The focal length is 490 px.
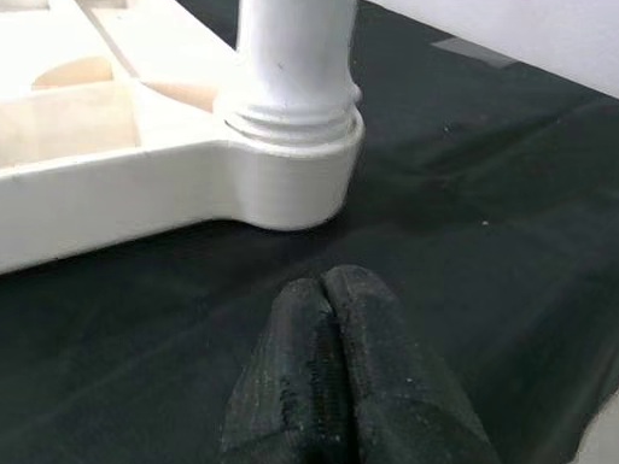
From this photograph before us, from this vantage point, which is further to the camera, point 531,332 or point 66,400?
point 531,332

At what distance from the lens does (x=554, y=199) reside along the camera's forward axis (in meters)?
0.249

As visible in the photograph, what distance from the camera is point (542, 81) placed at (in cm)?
36.6

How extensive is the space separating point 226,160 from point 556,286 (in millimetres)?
141

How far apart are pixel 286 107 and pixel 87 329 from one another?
3.91 inches

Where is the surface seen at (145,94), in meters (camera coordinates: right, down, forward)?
(-0.065, -0.055, 0.195)

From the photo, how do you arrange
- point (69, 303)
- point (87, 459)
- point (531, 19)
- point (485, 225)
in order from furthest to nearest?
point (531, 19)
point (485, 225)
point (69, 303)
point (87, 459)

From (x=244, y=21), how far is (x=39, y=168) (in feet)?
0.271

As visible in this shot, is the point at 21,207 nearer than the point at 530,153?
Yes

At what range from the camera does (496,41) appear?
39.5 centimetres

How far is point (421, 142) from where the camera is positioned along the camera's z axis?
276mm

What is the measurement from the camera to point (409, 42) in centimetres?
39.1

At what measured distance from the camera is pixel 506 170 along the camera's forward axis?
26.4 cm

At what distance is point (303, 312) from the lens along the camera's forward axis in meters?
0.075

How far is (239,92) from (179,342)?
8.9 centimetres

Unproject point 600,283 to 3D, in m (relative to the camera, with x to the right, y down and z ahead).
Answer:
(0.120, 0.021, 0.207)

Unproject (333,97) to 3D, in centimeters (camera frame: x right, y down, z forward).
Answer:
(0.9, -4.7, 17.5)

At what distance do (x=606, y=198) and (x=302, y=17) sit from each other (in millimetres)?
190

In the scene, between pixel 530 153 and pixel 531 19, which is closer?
pixel 530 153

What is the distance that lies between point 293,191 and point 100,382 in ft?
0.302

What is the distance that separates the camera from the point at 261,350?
72 mm

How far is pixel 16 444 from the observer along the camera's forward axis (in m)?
0.129

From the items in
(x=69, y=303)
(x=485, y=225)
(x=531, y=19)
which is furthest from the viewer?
(x=531, y=19)
